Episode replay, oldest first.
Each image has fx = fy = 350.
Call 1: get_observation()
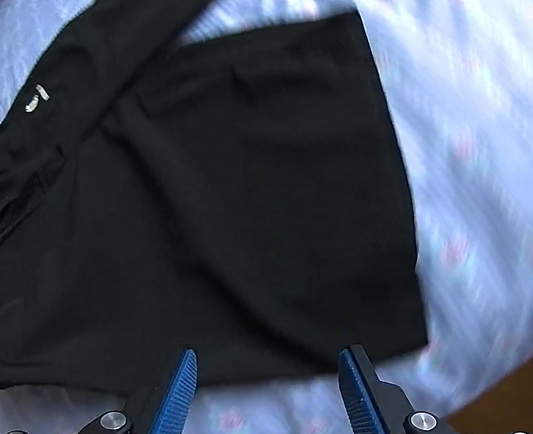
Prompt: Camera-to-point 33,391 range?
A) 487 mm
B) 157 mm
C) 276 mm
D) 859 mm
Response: C

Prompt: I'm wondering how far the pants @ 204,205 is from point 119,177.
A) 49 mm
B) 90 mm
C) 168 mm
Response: B

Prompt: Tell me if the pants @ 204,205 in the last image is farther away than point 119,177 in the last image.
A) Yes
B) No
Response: B

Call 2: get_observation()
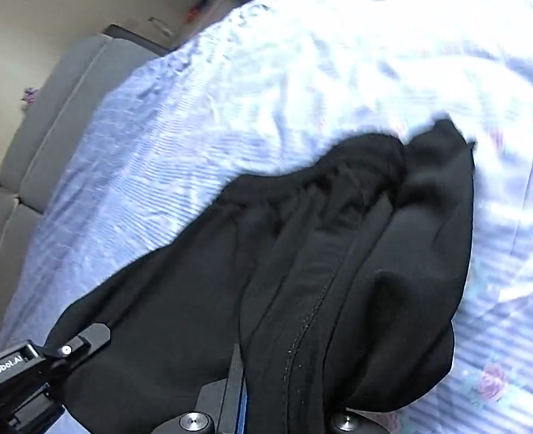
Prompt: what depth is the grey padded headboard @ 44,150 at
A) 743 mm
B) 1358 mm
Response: B

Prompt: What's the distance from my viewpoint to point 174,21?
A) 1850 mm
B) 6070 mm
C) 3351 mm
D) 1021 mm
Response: A

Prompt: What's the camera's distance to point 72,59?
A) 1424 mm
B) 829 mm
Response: A

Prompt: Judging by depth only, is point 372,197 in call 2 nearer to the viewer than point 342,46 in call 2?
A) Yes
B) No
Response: A

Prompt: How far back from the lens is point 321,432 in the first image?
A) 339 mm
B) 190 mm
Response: B

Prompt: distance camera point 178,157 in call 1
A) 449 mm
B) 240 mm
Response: B

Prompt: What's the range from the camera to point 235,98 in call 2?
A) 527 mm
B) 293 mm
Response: A

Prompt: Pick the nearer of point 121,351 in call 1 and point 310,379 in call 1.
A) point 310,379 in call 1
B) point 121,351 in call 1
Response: A

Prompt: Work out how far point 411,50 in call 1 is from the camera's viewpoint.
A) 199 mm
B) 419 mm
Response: A

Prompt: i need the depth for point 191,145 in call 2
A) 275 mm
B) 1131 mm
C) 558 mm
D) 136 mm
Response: C

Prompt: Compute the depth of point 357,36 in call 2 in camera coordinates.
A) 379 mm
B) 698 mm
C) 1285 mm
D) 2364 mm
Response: A

